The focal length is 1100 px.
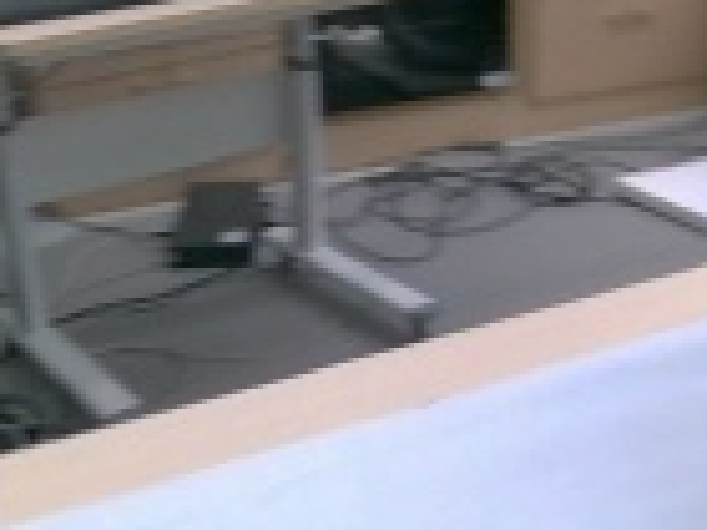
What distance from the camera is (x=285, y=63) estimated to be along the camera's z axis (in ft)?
6.842

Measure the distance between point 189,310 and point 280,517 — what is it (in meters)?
1.749

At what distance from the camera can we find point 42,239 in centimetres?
254.2

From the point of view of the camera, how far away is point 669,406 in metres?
0.476

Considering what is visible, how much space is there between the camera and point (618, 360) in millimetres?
512

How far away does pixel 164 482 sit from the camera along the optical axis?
0.434 m

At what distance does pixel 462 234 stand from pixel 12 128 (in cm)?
104.3

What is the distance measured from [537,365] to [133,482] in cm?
20.7

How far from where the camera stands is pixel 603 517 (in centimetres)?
40.3

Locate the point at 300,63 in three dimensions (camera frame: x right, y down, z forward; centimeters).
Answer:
(-10.2, -36.9, 206.9)

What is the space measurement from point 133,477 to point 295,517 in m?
0.087

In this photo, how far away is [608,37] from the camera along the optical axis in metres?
3.142

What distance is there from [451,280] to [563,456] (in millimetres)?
1768

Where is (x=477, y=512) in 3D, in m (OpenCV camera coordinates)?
(0.046, 0.093, 0.407)

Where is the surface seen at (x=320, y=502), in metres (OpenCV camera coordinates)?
(-0.013, 0.092, 0.417)

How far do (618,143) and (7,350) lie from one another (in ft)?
5.901

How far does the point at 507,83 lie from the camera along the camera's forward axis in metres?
3.076

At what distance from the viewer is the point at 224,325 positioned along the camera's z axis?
206.0cm
